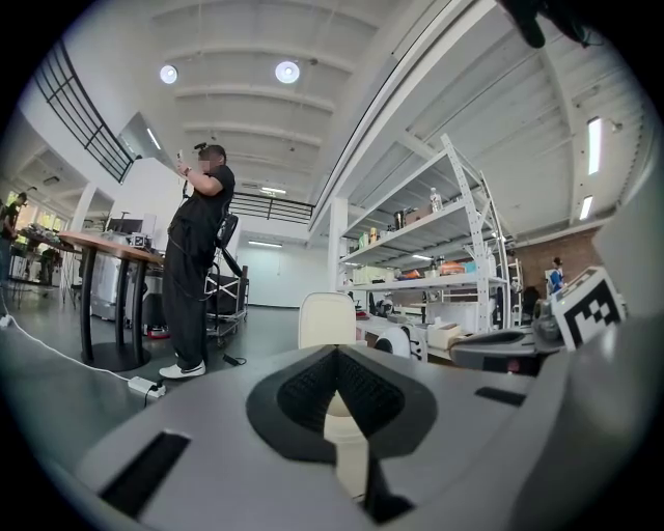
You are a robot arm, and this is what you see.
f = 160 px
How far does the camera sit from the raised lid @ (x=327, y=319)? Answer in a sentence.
The scene depth at the raised lid @ (x=327, y=319) is 468 mm.

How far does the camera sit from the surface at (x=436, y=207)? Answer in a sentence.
In camera coordinates, the surface at (x=436, y=207) has a depth of 885 mm.

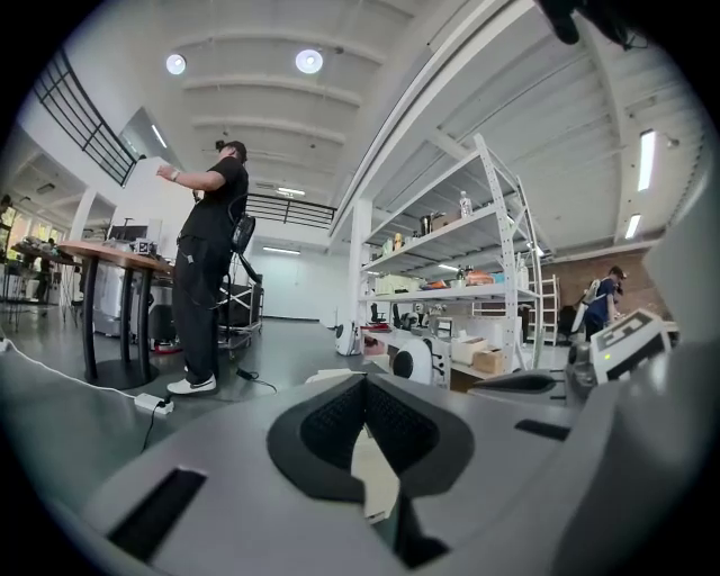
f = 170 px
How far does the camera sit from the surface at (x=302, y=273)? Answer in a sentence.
The scene depth at the surface at (x=302, y=273) is 4693 mm.

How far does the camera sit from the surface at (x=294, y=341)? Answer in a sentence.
In camera coordinates, the surface at (x=294, y=341) has a depth of 2279 mm.

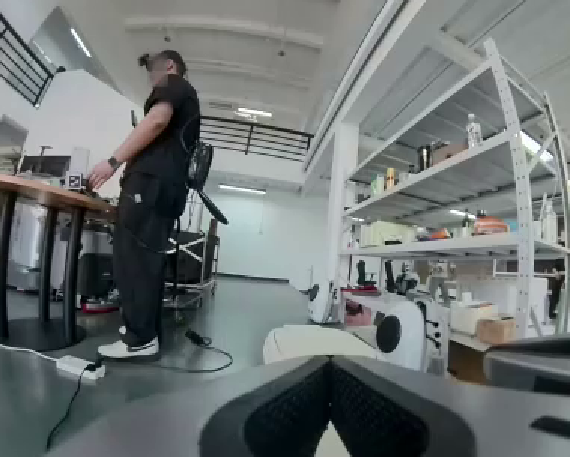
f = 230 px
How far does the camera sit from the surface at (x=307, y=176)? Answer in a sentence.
The scene depth at the surface at (x=307, y=176) is 4176 mm.

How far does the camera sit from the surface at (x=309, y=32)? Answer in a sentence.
In camera coordinates, the surface at (x=309, y=32) has a depth of 3904 mm.

